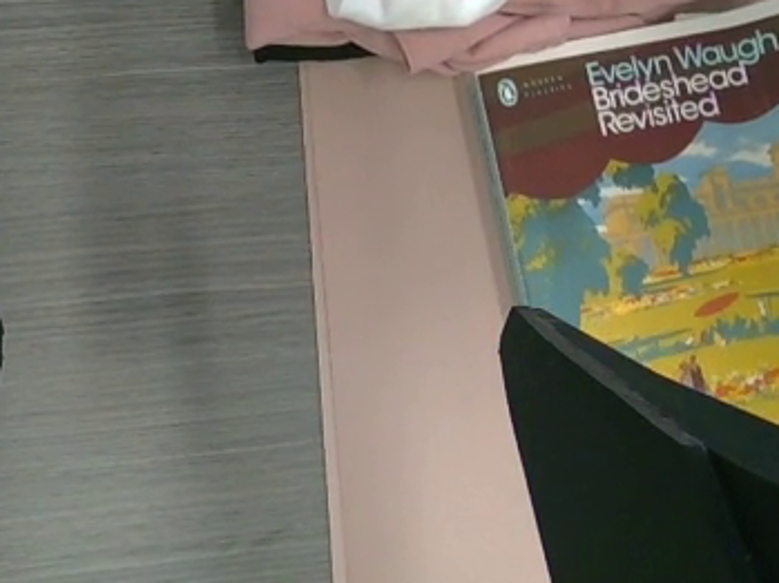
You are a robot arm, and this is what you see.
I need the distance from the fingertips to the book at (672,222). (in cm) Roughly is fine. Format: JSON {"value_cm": 25}
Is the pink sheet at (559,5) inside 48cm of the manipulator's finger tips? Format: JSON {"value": true}
